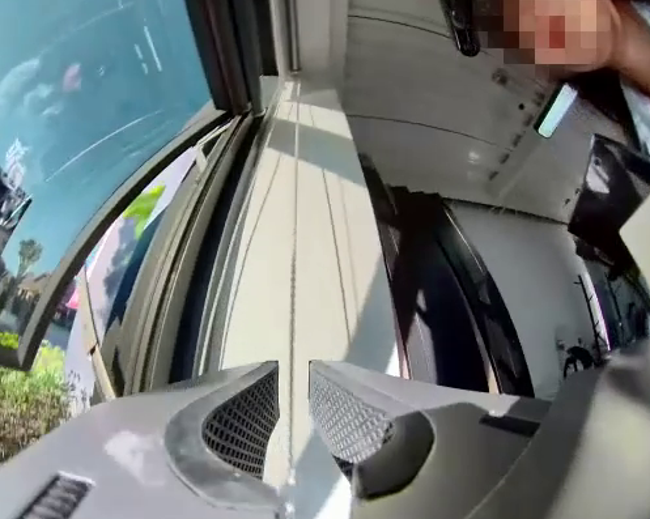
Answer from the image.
Along the camera's viewing axis, the point at (382, 370) is 23 centimetres out.
Compared with the point at (144, 347), the point at (389, 114) is farther from the lens by 125 centimetres.
The camera sees the point at (277, 290) at a depth of 27 centimetres.
The camera is separated from the point at (321, 191) by 38 centimetres.
The point at (128, 272) sits 30 centimetres from the camera.
The point at (245, 128) sits 41 centimetres from the camera.
